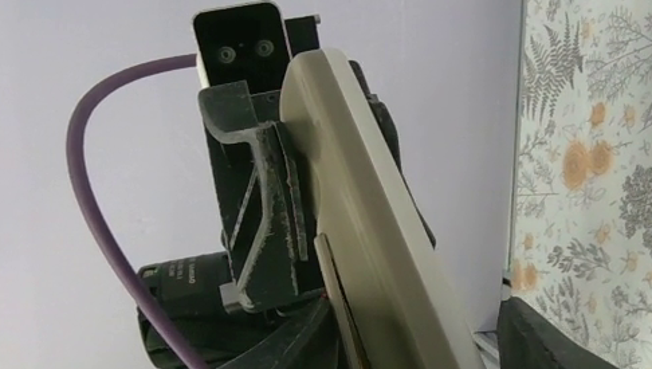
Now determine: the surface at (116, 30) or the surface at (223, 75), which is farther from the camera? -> The surface at (116, 30).
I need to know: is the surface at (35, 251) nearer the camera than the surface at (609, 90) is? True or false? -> False.
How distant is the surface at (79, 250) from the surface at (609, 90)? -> About 22.5 in.
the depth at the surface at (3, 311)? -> About 26.8 in.
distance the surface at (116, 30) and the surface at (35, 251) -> About 10.0 in.
